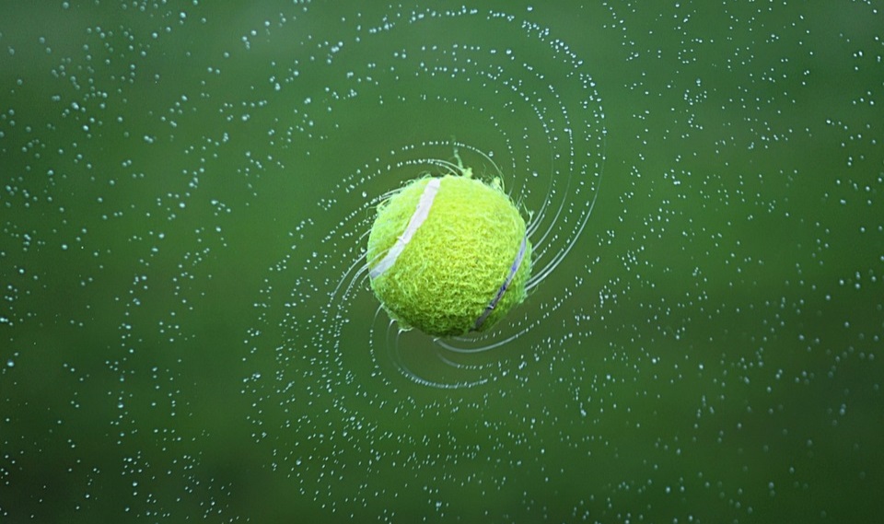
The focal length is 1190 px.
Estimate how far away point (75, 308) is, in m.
0.545
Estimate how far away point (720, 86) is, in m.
0.595
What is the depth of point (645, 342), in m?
0.613
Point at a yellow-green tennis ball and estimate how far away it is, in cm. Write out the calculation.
Location: (449, 255)
Edges: (368, 261), (530, 250)
Size in pixels = √((530 − 368)² + (261 − 250)²) = 162 px
Real size ≈ 6.7 cm
Depth = focal length × real size ÷ size in pixels = 1190 × 6.7 ÷ 162 = 49.2 cm
